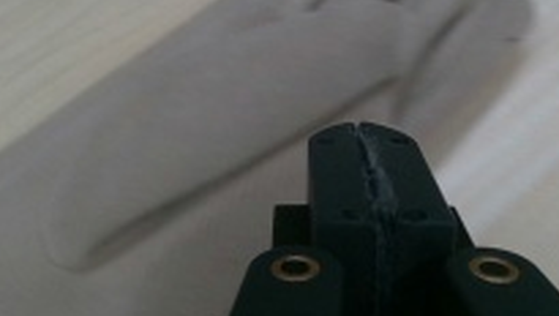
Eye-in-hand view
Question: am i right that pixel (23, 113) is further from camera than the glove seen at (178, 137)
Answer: Yes

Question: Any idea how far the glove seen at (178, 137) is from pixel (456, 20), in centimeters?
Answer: 8.3

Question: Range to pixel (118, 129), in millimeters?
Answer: 169

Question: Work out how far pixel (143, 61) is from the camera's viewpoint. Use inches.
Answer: 7.4

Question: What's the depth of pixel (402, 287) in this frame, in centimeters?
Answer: 7.9

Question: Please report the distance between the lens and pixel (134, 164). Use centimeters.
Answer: 15.9

